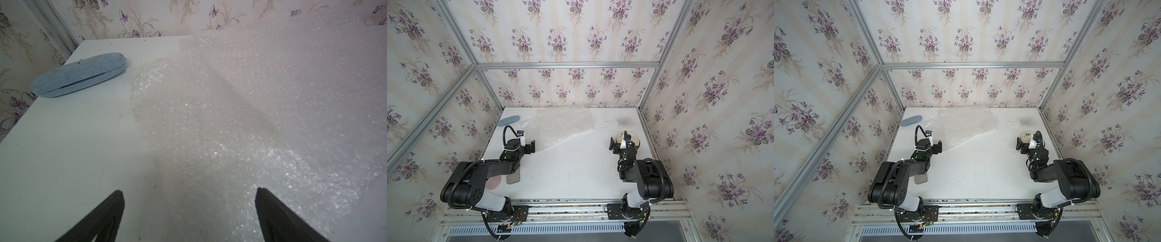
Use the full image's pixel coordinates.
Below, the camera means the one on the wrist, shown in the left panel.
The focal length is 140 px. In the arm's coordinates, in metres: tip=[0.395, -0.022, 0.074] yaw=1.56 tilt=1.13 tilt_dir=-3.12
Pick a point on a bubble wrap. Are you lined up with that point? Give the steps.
Bubble wrap: at (251, 104)
Going straight down, the gripper lands at: (195, 208)
Gap right in the picture ≈ 0.092 m
Gap up in the picture ≈ 0.130 m
Picture right, in the arm's axes = (cos(yaw), sin(yaw)) = (cos(1.56), sin(1.56)) = (0.011, 1.000)
Picture up, in the arm's axes = (-sin(yaw), cos(yaw)) = (-1.000, 0.011)
Move = gap right × picture right + gap up × picture up = 0.092 × (0.011, 1.000) + 0.130 × (-1.000, 0.011) = (-0.129, 0.093) m
Goal = tip + move = (0.395, -0.022) + (-0.129, 0.093) = (0.266, 0.071) m
Distance to move = √((-0.129)² + 0.093²) = 0.159 m
Lined up (within 0.02 m)? 0.159 ≥ 0.02, so no
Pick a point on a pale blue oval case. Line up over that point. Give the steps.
Pale blue oval case: at (79, 74)
Going straight down, the gripper lands at: (195, 208)
Gap right in the picture ≈ -0.208 m
Gap up in the picture ≈ 0.194 m
Picture right, in the arm's axes = (cos(yaw), sin(yaw)) = (cos(1.56), sin(1.56)) = (0.011, 1.000)
Picture up, in the arm's axes = (-sin(yaw), cos(yaw)) = (-1.000, 0.011)
Move = gap right × picture right + gap up × picture up = -0.208 × (0.011, 1.000) + 0.194 × (-1.000, 0.011) = (-0.196, -0.206) m
Goal = tip + move = (0.395, -0.022) + (-0.196, -0.206) = (0.199, -0.228) m
Distance to move = √((-0.196)² + (-0.206)²) = 0.284 m
Lined up already (within 0.02 m)? 0.284 ≥ 0.02, so no
